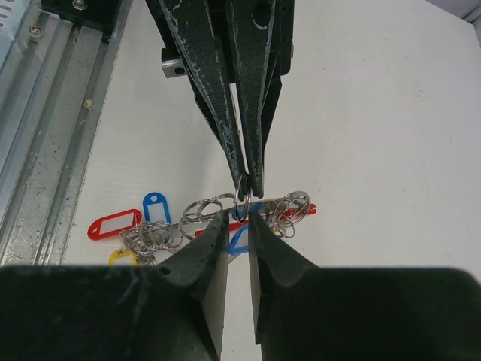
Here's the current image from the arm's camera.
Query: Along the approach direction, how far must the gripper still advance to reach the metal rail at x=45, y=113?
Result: 13.9 cm
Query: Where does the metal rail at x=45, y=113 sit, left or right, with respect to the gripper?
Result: Left
